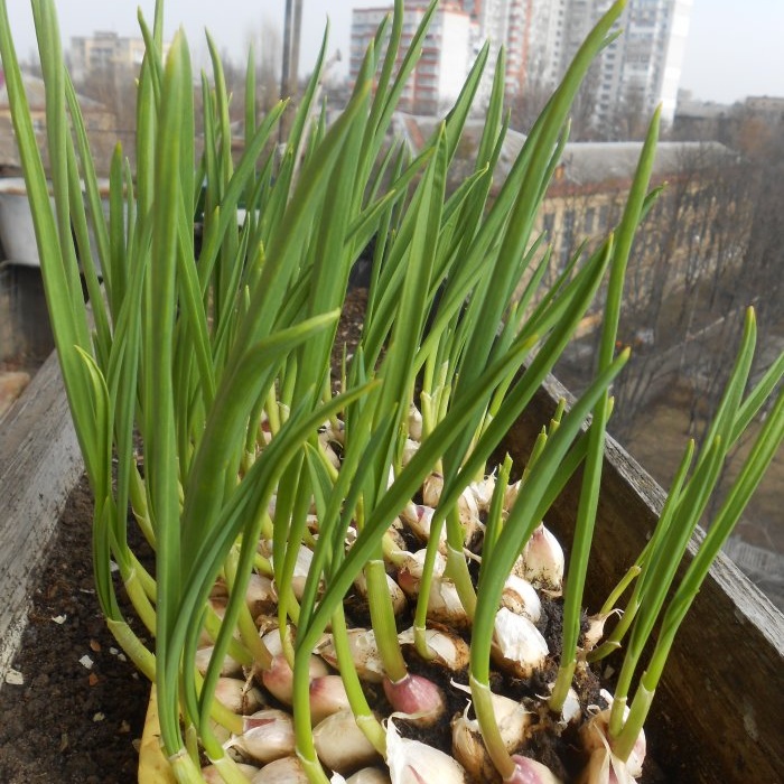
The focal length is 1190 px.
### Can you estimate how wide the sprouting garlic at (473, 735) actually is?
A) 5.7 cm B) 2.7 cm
B

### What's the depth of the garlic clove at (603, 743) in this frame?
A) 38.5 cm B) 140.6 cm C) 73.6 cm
A

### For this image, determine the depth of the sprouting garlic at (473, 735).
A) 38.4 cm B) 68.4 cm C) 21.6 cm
A

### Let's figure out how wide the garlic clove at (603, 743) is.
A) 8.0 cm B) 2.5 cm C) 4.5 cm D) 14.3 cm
B

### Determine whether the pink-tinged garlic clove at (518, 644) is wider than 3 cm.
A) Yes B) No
B

